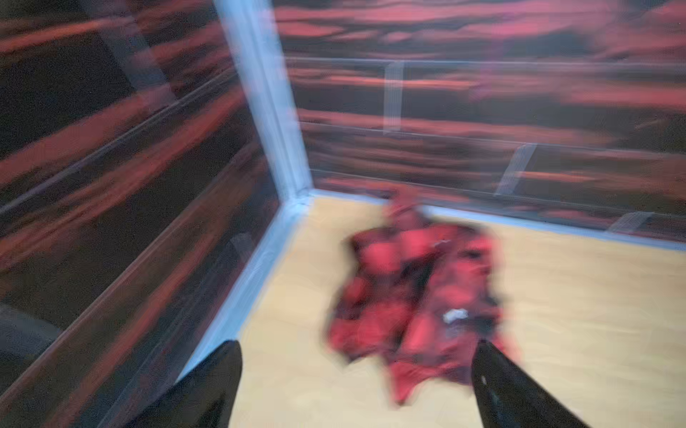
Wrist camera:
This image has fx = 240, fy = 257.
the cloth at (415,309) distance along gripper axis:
15.3 cm
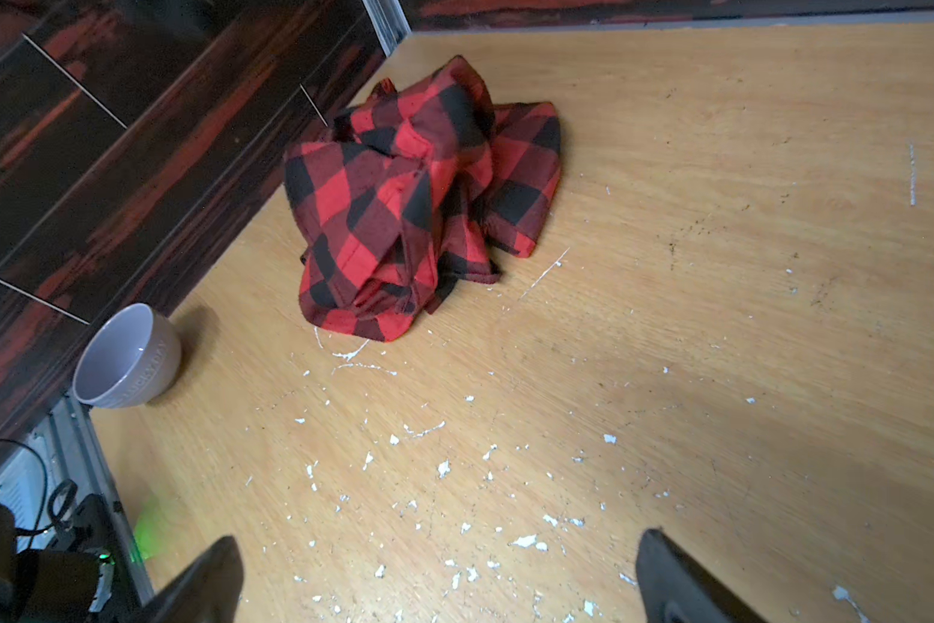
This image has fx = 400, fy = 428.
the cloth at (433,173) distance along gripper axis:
22.5 cm
